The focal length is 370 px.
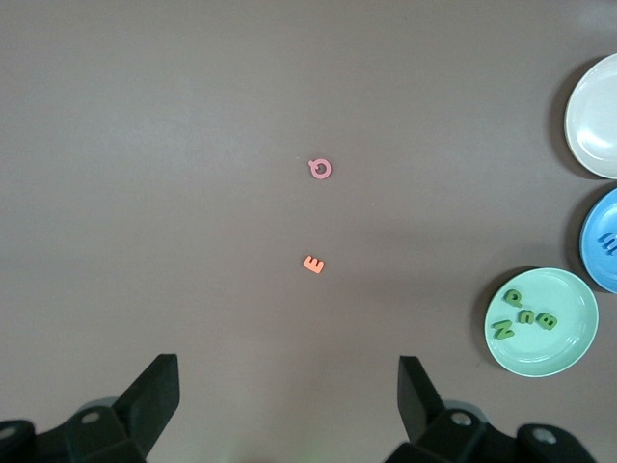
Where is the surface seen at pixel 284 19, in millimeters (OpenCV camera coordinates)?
(-42, -339, 583)

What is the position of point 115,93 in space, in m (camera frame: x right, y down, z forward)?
(-0.315, -0.228, 0.594)

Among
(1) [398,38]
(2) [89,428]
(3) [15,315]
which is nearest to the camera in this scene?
(2) [89,428]

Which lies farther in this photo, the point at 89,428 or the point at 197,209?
the point at 197,209

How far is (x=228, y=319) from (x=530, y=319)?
20.93 inches

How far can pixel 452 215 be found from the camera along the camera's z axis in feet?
2.089

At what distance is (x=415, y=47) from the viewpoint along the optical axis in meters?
0.594

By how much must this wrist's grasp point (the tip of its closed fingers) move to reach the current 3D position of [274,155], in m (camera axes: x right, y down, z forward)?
(-0.051, -0.193, 0.450)

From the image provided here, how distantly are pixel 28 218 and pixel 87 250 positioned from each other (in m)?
0.108

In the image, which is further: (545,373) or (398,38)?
(545,373)

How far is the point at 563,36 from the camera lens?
1.955ft

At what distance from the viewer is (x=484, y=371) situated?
682 millimetres

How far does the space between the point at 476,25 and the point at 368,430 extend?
0.725m

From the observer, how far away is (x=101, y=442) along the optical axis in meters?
0.093

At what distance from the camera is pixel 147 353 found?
2.174 feet

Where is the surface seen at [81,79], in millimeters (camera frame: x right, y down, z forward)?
(-366, -248, 589)

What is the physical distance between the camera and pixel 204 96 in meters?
0.598

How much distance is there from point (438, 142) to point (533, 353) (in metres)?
0.421

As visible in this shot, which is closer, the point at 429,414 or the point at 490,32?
the point at 429,414

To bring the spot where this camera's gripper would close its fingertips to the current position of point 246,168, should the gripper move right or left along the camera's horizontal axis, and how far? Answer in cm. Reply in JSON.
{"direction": "left", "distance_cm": 9.7}

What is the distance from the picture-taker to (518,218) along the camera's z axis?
640mm

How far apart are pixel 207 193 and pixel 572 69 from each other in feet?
2.068

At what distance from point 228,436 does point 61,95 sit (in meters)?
0.653

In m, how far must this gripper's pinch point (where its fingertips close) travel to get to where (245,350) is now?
0.532

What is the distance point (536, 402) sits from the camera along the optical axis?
0.694 m

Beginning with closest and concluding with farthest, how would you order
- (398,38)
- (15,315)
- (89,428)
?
(89,428), (398,38), (15,315)

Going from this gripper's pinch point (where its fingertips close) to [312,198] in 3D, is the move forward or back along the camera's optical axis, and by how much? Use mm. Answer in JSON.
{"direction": "forward", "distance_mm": 462}
